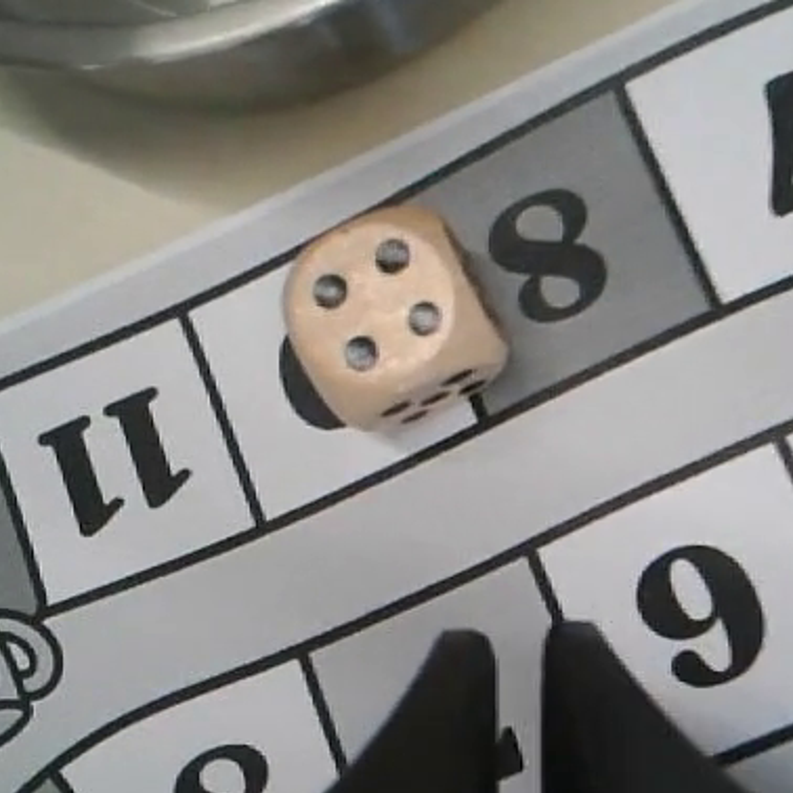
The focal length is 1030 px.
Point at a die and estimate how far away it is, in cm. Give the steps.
Position in the image: (391, 319)
Edge pixels: (338, 227), (432, 411)
Apparent size = sqrt((432 - 338)^2 + (411 - 227)^2) = 207 px
Real size: about 3.4 cm
Distance from the camera = focal length * real size / apparent size = 1030 * 3.4 / 207 = 16.9 cm
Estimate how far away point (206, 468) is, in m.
0.197
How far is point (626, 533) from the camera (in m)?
0.179
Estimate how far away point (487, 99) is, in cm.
19.3
